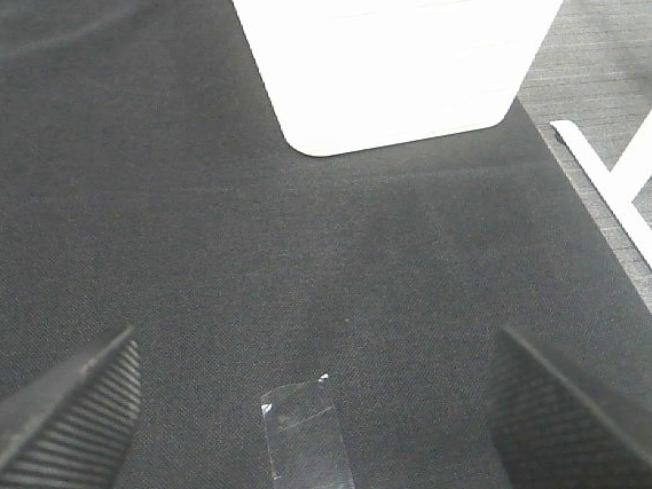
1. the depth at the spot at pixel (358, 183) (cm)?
It's 48.0 cm away.
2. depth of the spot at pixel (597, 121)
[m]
Approximately 1.581 m.
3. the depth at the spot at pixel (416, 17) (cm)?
38.4 cm.
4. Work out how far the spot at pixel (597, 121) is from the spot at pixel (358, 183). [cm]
It's about 134.3 cm.
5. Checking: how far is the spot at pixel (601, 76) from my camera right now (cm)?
It's roughly 170.7 cm from the lens.
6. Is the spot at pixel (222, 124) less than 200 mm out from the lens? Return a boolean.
False
